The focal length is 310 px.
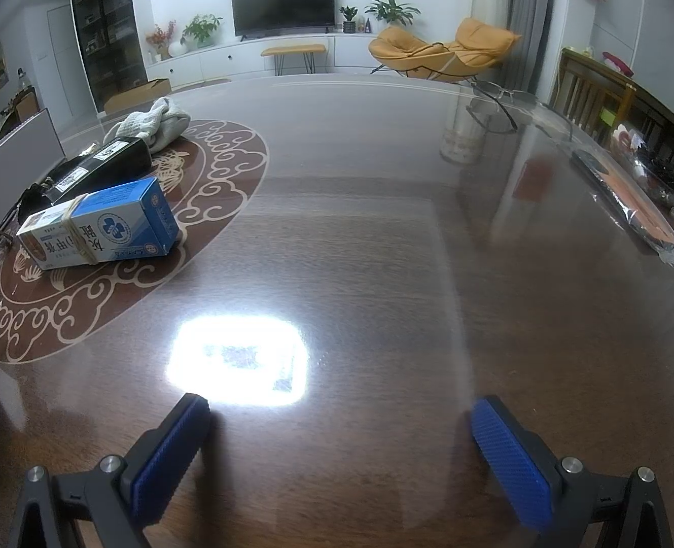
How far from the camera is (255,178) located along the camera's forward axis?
8.39 inches

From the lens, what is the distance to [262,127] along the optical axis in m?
0.280

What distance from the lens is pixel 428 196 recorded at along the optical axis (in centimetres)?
19.6

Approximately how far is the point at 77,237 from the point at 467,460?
0.234 meters

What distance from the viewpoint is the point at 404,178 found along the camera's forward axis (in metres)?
0.211

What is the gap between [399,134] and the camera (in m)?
0.264

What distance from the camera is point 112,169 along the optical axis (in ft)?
0.655

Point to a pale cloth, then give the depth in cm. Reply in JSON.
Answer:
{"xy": [155, 124], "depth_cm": 24.1}

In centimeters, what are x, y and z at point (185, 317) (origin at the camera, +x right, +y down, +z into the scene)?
(-7.2, 2.0, 13.5)

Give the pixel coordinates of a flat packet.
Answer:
(632, 207)

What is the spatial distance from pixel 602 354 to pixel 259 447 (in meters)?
0.173

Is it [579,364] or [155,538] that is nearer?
[155,538]

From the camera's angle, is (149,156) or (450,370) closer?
(450,370)

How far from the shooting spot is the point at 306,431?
0.337 feet

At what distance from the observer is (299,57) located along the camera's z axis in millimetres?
2103

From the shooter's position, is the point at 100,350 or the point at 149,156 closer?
the point at 100,350

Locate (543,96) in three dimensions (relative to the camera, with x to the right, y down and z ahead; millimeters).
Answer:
(1446, -1313, 1584)

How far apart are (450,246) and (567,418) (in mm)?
109

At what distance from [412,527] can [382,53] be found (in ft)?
6.558
